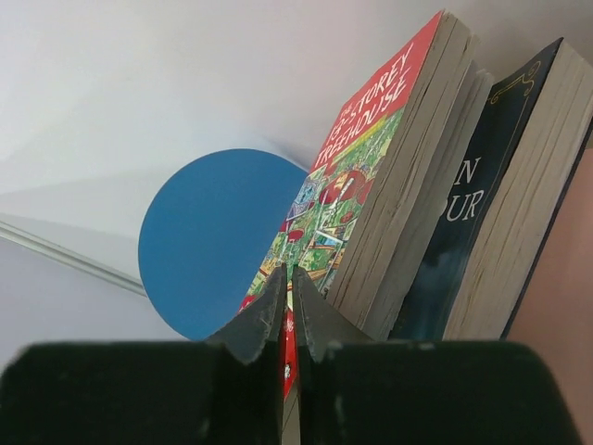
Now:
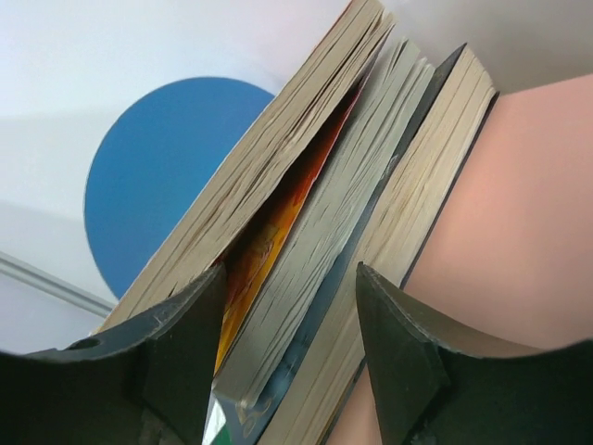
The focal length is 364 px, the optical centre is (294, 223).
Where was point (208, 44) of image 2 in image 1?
[221, 120]
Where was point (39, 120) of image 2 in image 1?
[115, 177]
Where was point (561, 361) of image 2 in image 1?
on the gripper
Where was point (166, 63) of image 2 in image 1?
[194, 134]
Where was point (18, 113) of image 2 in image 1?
[101, 173]
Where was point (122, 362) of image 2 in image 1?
on the gripper
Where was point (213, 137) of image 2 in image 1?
[227, 199]
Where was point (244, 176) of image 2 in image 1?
moved
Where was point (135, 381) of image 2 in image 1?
on the gripper
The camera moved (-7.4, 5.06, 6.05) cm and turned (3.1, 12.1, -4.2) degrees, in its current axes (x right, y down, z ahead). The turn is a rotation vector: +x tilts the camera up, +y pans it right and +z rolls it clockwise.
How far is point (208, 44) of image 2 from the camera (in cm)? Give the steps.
In image 1: (221, 120)
Lens distortion: small
Corrected for the turn = (221, 120) rotated by (-3.1, -12.1, 4.2) degrees = (146, 127)
Parallax in y = 127 - 44 = 83 px
Pixels from centre = 127 - 223 = -96 px
Depth = (focal length * move down - pixels from centre * move ahead) / parallax = (364 * 5.06 - (-96) * 6.05) / 83 = (1841.84 - (-580.8)) / 83 = 2422.64 / 83 = 29.2 cm
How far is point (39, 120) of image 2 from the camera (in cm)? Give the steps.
In image 1: (115, 177)
Lens distortion: small
Corrected for the turn = (115, 177) rotated by (-3.1, -12.1, 4.2) degrees = (12, 174)
Parallax in y = 174 - 120 = 54 px
Pixels from centre = 174 - 223 = -49 px
Depth = (focal length * move down - pixels from centre * move ahead) / parallax = (364 * 5.06 - (-49) * 6.05) / 54 = (1841.84 - (-296.45)) / 54 = 2138.29 / 54 = 39.6 cm
